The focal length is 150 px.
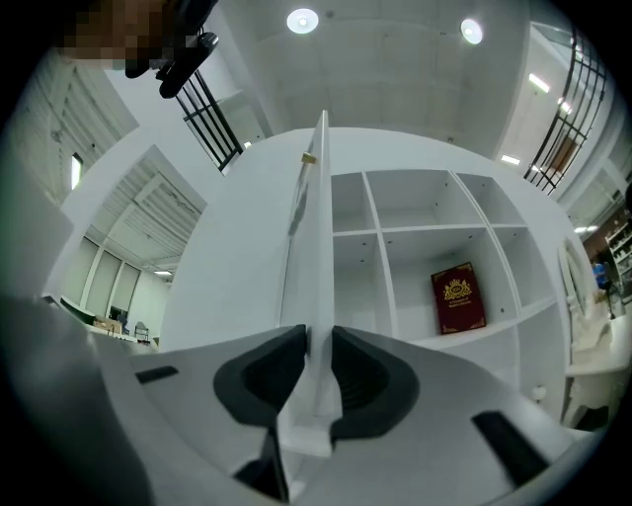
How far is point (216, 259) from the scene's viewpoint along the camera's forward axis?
34.46 inches

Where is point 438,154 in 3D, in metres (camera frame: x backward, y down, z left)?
(-0.964, -0.870, -1.072)

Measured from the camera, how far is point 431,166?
2.958ft

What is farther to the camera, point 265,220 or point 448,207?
point 265,220

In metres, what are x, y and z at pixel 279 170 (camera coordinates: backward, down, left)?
(-1.251, -0.756, 0.351)

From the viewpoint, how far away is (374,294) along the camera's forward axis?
0.527 meters

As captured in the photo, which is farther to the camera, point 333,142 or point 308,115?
point 308,115

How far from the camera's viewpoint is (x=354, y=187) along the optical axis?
25.18 inches

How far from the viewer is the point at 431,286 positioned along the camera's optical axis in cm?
52.1

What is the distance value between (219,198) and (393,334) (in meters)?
1.715

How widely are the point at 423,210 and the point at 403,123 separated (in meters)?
5.044

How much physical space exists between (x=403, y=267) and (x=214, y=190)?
6.209ft

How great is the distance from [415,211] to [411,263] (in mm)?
308

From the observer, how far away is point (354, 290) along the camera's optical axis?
587 millimetres

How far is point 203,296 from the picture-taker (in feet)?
2.480

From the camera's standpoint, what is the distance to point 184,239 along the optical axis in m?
2.308

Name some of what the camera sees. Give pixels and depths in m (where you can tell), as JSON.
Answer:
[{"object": "white open-shelved cabinet", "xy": [415, 228], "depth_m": 0.400}, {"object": "dark red book", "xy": [456, 297]}, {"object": "cabinet door", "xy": [318, 248]}]
